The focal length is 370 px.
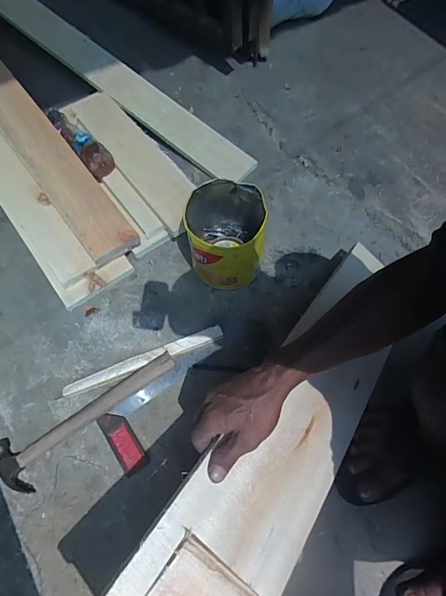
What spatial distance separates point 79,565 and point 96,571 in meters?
0.029

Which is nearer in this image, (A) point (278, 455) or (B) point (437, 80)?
(A) point (278, 455)

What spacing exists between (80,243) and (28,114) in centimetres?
32.1

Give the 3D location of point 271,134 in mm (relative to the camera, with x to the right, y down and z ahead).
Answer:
(119, -401, 899)

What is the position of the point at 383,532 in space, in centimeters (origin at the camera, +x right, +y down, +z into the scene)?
(24.1, 35.3, 55.0)

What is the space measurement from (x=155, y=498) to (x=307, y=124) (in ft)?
2.787

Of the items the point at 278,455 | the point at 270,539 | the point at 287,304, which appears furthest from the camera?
the point at 287,304

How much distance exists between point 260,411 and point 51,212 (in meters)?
0.586

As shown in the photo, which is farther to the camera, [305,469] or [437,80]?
[437,80]

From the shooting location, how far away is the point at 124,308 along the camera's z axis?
28.00 inches

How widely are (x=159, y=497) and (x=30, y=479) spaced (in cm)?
21.6

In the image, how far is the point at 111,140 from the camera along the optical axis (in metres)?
0.808

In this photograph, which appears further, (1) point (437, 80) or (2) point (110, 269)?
(1) point (437, 80)

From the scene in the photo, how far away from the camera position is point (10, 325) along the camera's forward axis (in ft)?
2.305

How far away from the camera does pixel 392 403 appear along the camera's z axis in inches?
23.57

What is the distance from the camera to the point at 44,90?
43.91 inches

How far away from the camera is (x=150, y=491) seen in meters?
0.577

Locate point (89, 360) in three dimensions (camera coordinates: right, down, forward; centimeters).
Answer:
(-24.7, 11.5, 67.4)

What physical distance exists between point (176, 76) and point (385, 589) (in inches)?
44.87

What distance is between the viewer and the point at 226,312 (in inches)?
27.81

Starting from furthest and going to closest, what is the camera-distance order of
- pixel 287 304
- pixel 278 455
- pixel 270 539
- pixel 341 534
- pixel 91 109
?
pixel 91 109
pixel 287 304
pixel 341 534
pixel 278 455
pixel 270 539

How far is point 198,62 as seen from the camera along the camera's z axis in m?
1.000

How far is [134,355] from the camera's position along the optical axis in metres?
0.679
